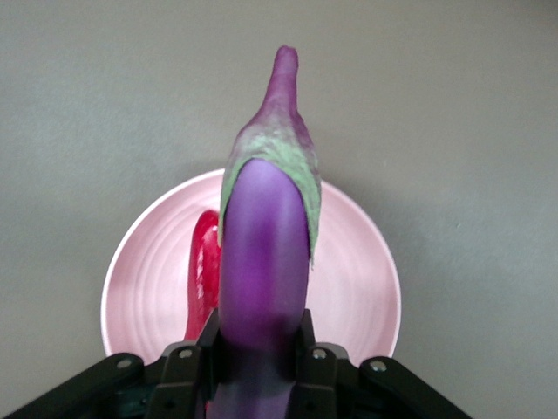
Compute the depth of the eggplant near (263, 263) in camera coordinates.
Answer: 0.111 meters
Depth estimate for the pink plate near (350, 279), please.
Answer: 0.244 meters
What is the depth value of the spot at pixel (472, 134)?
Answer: 0.256 meters
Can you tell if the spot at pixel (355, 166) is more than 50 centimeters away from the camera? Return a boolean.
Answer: false
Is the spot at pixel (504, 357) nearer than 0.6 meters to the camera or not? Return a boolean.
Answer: true
